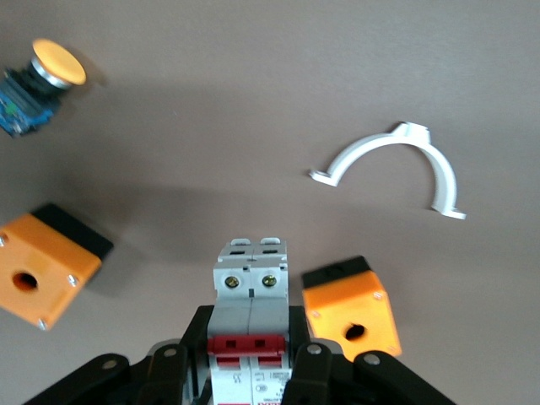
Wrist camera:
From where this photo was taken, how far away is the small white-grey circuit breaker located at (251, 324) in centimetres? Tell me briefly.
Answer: Measured from the camera, the small white-grey circuit breaker located at (251, 324) is 14 cm away.
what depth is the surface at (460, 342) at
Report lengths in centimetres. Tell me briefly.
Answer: The depth of the surface at (460, 342) is 39 cm.
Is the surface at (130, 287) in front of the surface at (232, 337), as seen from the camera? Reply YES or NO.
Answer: NO
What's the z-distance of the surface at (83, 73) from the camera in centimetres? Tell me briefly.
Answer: From the viewpoint of this photo, the surface at (83, 73) is 27 cm away.
